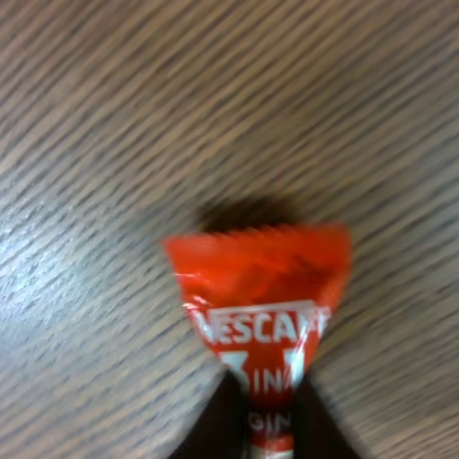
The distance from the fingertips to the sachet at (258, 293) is 3 cm.
